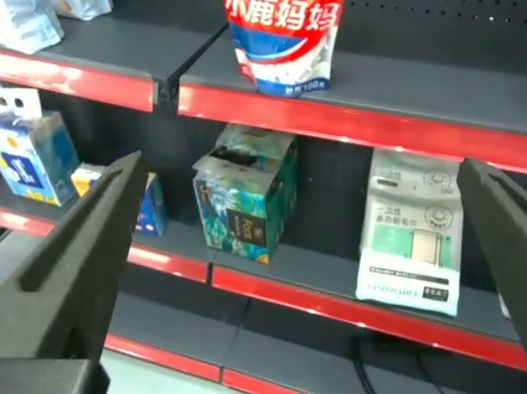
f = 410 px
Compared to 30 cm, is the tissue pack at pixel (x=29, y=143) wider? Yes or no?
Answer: no
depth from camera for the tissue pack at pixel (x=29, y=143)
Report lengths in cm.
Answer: 75.2
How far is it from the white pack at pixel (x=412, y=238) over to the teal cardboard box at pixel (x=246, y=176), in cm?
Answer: 30.9
